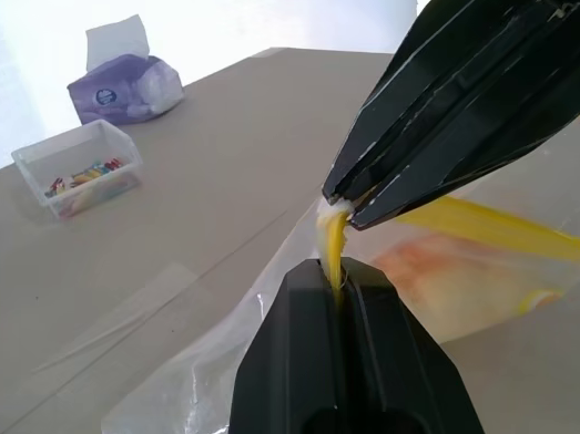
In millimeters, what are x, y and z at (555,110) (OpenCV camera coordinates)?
(49, -20, 81)

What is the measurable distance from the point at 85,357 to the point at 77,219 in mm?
188

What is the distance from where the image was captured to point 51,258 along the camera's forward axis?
358mm

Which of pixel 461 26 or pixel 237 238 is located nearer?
pixel 461 26

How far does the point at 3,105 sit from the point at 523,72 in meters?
0.80

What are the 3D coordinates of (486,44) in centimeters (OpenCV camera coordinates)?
(3.6, -3.1, 8.0)

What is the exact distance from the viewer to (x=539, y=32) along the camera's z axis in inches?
3.09

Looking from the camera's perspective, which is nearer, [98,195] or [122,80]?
[98,195]

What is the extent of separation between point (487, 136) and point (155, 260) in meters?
0.28

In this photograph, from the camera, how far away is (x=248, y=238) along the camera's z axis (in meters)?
0.33

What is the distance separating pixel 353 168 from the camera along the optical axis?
0.09 metres

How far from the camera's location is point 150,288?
298 mm

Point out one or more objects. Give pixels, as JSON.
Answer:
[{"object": "clear plastic bag", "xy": [196, 404]}]

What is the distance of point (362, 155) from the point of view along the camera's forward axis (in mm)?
84

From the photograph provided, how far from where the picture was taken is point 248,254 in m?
0.31

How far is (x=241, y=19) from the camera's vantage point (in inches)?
34.74

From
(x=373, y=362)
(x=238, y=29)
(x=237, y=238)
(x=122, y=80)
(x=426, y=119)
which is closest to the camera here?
(x=373, y=362)
